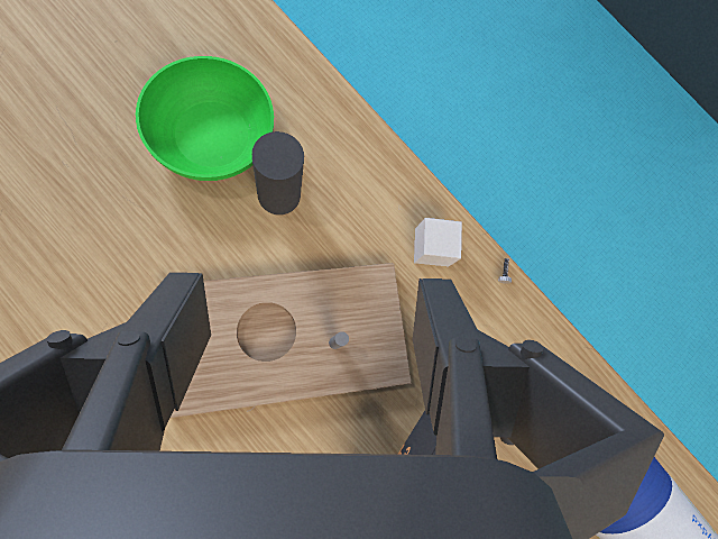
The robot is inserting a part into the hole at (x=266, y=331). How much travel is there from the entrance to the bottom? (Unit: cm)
1.1 centimetres
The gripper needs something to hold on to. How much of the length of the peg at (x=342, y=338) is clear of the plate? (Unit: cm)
4.0 centimetres
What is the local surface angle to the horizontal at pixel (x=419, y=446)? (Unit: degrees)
90°
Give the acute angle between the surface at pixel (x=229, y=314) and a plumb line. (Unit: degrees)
90°
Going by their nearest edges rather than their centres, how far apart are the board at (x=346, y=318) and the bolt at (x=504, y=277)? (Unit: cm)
8.1 centimetres
